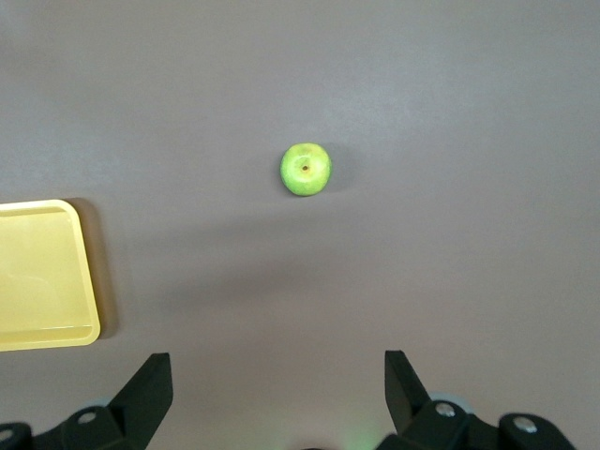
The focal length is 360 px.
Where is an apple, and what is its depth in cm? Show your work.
Pixel: (305, 161)
Endpoints: (306, 142), (306, 195)
Apparent span = 195 - 142 = 53 px
Actual span ≈ 7.8 cm
Distance from the camera = focal length · actual span / apparent span = 360 · 7.8 / 53 = 53.0 cm
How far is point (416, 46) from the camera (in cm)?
55.8
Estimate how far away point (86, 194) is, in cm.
62.3
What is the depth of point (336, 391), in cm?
67.0
